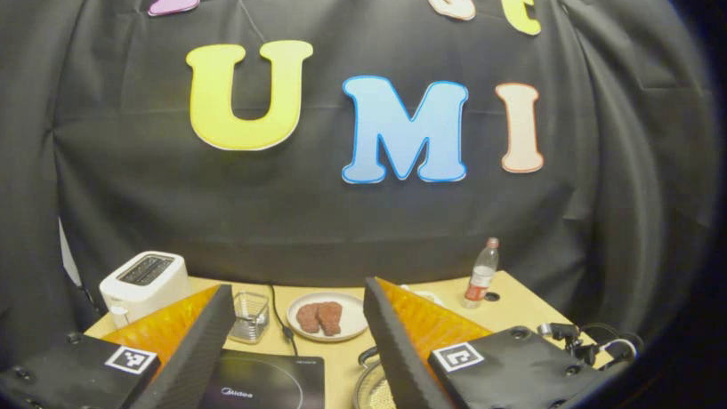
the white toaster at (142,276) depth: 476 millimetres
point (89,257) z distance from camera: 675 millimetres
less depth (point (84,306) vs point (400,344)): point (400,344)
